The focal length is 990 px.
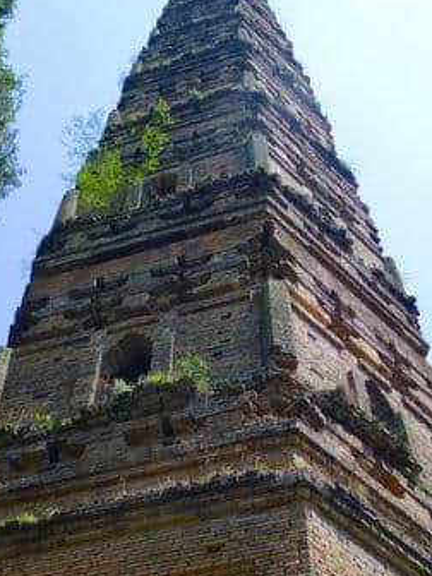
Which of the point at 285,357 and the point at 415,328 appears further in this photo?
the point at 415,328

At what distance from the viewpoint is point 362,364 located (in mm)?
13483

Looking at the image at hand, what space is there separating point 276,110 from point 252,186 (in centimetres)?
543

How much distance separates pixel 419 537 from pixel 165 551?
3.21 metres

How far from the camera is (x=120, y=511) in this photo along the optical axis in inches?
363

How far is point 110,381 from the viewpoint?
12.2 m

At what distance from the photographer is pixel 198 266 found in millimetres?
13540

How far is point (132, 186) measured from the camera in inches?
663

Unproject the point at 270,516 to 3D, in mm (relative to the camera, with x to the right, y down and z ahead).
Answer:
(477, 2009, 8619)

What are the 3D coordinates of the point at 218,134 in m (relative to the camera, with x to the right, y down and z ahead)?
(0.04, -2.69, 17.88)

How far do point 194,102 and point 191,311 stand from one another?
7910 mm

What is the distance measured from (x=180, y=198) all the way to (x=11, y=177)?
3.95 meters

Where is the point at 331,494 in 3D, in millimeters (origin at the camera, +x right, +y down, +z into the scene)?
(1048, 1867, 8907)

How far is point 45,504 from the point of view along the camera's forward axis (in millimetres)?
9985

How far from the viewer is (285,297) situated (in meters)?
12.3

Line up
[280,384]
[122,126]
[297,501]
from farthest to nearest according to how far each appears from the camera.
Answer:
[122,126], [280,384], [297,501]

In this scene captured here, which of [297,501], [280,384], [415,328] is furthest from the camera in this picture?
[415,328]

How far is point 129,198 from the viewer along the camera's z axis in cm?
1648

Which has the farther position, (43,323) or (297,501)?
(43,323)

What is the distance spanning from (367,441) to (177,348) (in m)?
2.57

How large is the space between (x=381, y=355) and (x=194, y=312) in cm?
313

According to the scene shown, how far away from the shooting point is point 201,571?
8.36 meters
